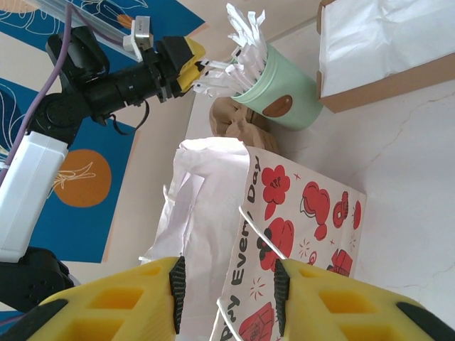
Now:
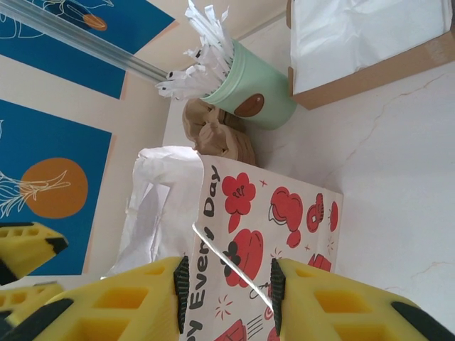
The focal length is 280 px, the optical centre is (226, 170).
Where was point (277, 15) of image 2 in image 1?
[304, 21]
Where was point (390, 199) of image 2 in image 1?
[414, 201]
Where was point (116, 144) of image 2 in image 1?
[139, 139]
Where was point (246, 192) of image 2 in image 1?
[282, 184]
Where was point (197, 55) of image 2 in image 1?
[237, 54]
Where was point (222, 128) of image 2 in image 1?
[249, 127]
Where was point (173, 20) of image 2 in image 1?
[203, 22]
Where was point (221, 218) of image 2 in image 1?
[259, 205]
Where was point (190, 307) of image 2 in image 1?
[232, 283]
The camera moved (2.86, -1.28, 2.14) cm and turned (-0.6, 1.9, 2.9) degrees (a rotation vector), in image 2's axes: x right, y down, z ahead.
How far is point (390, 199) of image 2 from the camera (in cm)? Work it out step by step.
Same point in image 1: (414, 201)
Lens distortion: small
Corrected for the turn = (414, 201) rotated by (0.6, -1.9, -2.9) degrees = (402, 188)
Disparity in x = 402 − 390 = 12 px
Pixels from centre = 402 − 226 = 176 px
Depth = (focal length × move right − pixels from centre × move ahead) / disparity = (280 × 2.86 − 176 × 2.14) / 12 = (800.8 − 376.64) / 12 = 424.16 / 12 = 35.3 cm
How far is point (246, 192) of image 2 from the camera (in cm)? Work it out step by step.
Same point in image 1: (282, 184)
Lens distortion: small
Corrected for the turn = (282, 184) rotated by (0.6, -1.9, -2.9) degrees = (273, 178)
Disparity in x = 273 − 246 = 27 px
Pixels from centre = 273 − 226 = 47 px
Depth = (focal length × move right − pixels from centre × move ahead) / disparity = (280 × 2.86 − 47 × 2.14) / 27 = (800.8 − 100.58) / 27 = 700.22 / 27 = 25.9 cm
